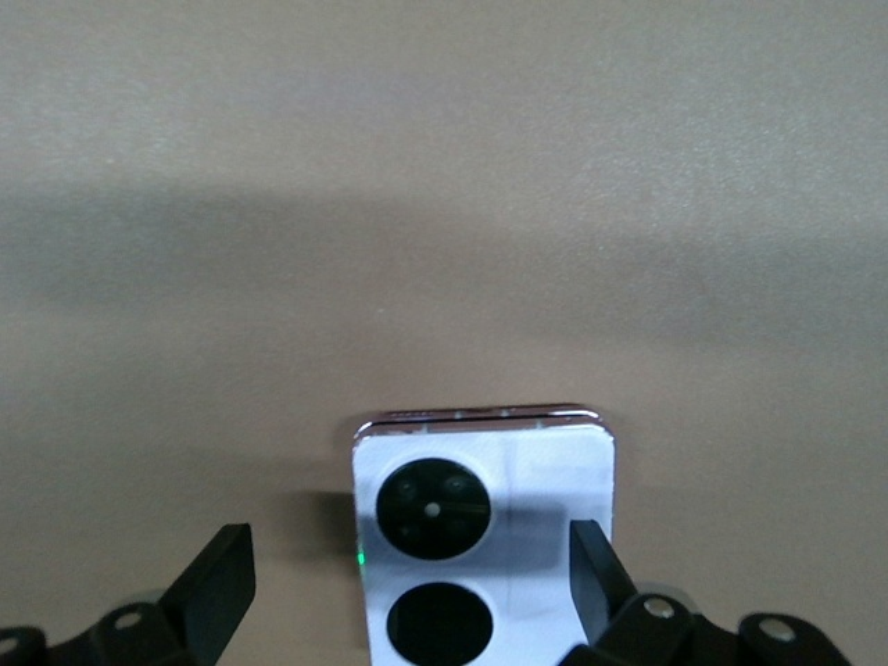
[request] In tool terms, how much left/right and up/down until the tool tip points at the phone? (in centimeters)
[reply] right by 2 centimeters / up by 2 centimeters
[request] What is the distance between the camera and the phone? (in centimeters)
[reply] 14 centimeters
